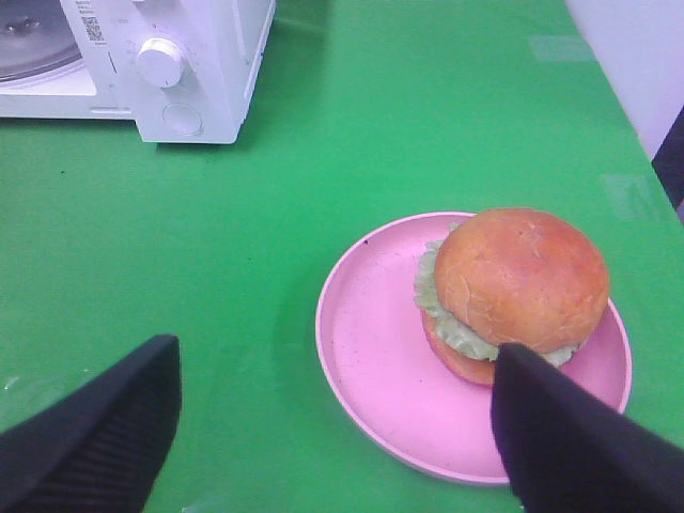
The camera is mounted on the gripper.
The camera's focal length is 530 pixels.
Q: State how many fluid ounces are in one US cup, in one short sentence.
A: One US cup is 8 US fluid ounces.
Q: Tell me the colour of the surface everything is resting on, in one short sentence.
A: The surface is green.
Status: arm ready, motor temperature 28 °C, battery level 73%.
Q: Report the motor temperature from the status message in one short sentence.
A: The motor temperature is 28 °C.
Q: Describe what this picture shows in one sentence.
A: A burger sits on a pink plate on a green surface, with part of a white appliance behind it and two dark gripper fingers in the foreground.
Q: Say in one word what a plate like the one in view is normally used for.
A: Serving
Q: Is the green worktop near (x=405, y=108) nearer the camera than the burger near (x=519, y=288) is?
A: No.
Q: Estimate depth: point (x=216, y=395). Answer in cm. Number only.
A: 36.1
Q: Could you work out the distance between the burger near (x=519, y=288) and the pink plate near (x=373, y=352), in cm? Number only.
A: 11.8
